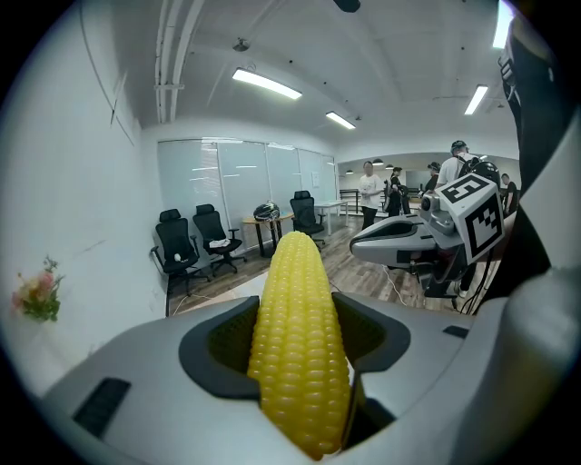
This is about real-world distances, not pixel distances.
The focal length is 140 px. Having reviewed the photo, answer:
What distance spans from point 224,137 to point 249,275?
2.54m

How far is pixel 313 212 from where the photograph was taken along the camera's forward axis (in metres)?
2.79

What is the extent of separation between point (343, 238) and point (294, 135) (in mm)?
3005

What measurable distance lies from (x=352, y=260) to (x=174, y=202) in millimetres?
3047

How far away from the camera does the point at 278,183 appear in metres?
3.19

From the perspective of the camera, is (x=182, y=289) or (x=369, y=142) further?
(x=369, y=142)

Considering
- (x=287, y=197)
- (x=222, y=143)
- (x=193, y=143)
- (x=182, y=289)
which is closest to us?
(x=182, y=289)

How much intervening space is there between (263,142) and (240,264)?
8.689 ft

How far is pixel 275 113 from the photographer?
2.79 meters

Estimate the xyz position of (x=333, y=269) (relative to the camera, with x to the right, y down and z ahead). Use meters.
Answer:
(0.595, 0.580, 1.904)

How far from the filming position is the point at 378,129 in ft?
11.30

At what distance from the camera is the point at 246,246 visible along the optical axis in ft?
9.45

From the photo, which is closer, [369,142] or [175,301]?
[175,301]

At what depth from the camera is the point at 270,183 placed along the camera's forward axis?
3046mm

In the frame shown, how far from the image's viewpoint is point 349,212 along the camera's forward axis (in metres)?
5.28

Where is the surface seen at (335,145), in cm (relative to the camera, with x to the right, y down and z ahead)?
(163.9, -320.8, 466.2)

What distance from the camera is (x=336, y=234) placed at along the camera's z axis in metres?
3.29
